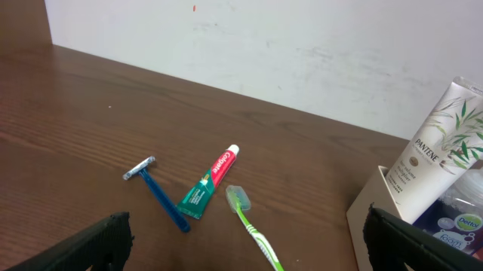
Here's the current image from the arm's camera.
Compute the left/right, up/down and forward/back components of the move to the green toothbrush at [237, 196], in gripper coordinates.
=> 0.008 meters to the left, 0.140 meters down, 0.182 meters forward.
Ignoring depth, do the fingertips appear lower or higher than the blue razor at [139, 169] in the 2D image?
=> Lower.
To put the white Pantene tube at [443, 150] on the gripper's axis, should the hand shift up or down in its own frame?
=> Down.
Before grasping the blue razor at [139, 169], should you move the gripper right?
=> Nope.
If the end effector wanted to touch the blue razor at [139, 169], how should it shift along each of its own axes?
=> 0.138 meters to the left, 0.112 meters down, 0.202 meters forward.
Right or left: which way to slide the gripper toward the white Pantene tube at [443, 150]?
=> Right.
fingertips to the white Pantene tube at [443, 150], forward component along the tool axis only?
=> Approximately 0.124 meters.
